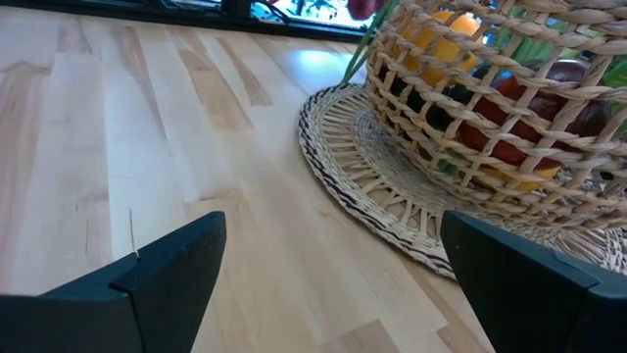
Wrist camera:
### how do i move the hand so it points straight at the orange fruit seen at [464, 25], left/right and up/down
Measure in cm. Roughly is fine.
10 right, 8 up

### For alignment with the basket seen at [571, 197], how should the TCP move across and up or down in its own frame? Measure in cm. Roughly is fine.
17 right, 3 down

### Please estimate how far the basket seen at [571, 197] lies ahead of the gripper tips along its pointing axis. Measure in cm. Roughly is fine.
10

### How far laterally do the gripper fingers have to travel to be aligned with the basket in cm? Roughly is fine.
17 right

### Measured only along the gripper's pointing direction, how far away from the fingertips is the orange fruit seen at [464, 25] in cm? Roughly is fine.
16

